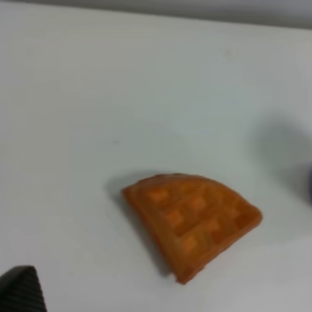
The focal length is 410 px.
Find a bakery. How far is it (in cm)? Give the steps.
Location: (192, 223)
Edge pixels: (151, 238), (229, 188)
Apparent span = sqrt((229 - 151)**2 + (238 - 188)**2) = 93 px
True span ~ 7.1 cm
Distance = focal length * true span / apparent span = 410 * 7.1 / 93 = 31.3 cm
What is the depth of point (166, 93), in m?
0.356
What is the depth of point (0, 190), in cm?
28.1
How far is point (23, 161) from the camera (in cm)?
29.3
